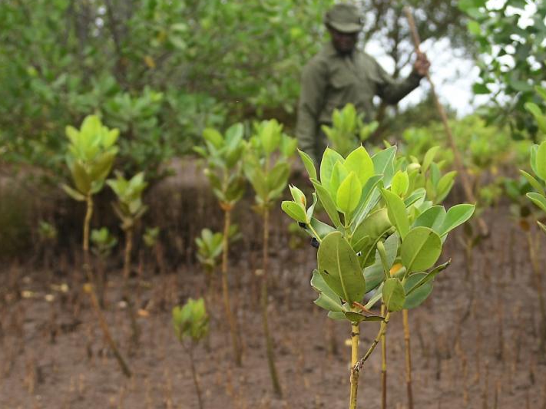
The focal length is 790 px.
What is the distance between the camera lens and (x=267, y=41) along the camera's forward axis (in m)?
6.06

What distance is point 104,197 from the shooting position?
6.28m

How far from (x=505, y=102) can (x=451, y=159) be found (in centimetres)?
306

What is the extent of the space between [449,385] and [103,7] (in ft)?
13.8

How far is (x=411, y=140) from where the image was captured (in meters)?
4.88

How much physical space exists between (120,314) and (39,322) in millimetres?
465

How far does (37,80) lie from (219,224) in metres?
2.06

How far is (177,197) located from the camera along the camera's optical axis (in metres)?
7.36

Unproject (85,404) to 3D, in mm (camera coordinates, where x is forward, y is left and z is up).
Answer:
(3602, 821, -880)

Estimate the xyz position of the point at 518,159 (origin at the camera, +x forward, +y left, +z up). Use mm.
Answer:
(8044, -2544, 470)

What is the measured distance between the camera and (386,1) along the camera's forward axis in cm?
1029

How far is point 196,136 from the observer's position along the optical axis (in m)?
6.03

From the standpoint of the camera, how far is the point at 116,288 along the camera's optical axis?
5575 millimetres

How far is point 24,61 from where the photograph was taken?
5.58m

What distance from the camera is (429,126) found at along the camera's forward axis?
33.6 ft

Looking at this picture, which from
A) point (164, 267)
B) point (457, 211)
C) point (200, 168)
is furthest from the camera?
point (200, 168)

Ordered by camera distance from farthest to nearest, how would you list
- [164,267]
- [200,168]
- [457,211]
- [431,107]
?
[431,107] → [200,168] → [164,267] → [457,211]

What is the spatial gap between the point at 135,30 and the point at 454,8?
6.04 meters

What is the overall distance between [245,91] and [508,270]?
242 cm

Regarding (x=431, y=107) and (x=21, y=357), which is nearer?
(x=21, y=357)

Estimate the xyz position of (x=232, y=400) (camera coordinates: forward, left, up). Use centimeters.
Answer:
(347, 17, -85)

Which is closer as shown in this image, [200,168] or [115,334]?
[115,334]

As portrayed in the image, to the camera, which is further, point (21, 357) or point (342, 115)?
point (21, 357)
